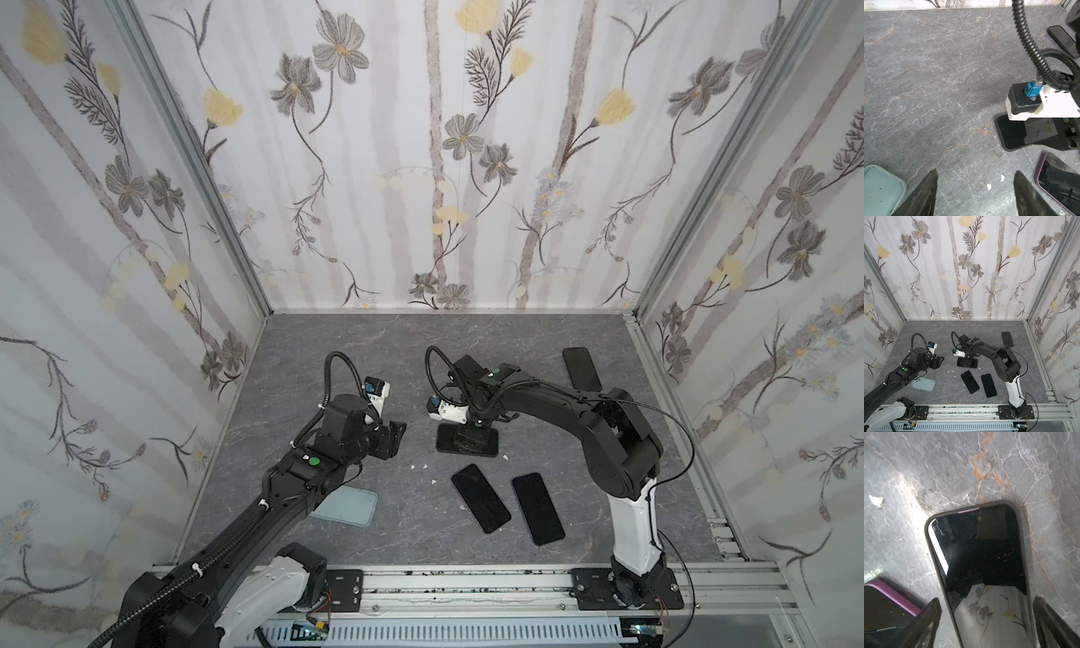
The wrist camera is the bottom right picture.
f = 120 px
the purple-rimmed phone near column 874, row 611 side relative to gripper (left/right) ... left
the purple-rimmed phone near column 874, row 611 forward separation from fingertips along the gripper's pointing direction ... 0.010 m
